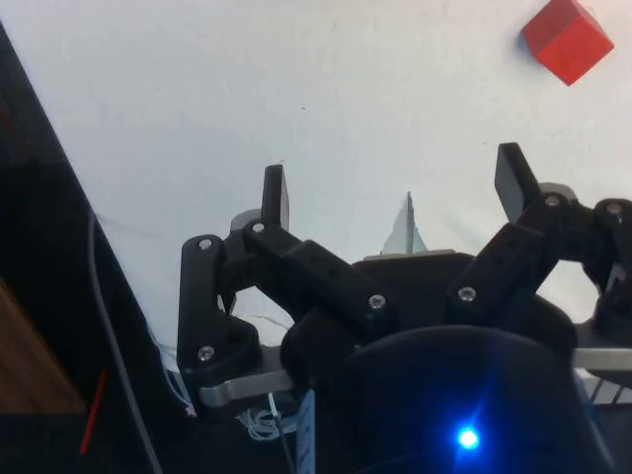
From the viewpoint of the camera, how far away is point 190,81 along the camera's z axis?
596mm

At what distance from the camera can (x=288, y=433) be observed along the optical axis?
3.485 feet

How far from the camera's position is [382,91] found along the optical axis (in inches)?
23.72

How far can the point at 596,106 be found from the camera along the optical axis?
24.16 inches

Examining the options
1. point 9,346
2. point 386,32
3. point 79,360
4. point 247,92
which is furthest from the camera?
point 79,360

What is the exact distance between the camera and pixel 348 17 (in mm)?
547

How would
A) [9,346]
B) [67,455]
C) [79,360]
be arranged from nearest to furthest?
1. [9,346]
2. [67,455]
3. [79,360]

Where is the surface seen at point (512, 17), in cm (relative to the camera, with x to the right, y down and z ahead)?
(17.5, -20.7, 54.5)

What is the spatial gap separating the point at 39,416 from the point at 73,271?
31.7 cm

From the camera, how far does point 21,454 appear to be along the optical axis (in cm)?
109.8

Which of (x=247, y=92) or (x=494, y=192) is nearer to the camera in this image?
(x=247, y=92)

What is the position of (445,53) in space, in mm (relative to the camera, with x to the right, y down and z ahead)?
(121, -184, 572)

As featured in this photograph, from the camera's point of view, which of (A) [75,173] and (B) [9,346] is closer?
(A) [75,173]

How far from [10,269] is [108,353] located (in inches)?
12.90

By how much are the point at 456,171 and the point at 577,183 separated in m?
0.139

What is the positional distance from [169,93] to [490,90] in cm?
32.1

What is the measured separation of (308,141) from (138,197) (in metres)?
0.217

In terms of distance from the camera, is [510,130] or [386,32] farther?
[510,130]

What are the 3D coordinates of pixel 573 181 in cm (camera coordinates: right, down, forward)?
(28.8, -7.5, 68.4)

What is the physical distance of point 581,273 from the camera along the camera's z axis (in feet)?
2.617

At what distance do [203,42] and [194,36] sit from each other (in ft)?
0.035

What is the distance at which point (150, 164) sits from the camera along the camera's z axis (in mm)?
673

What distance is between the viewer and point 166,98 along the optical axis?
2.003 feet
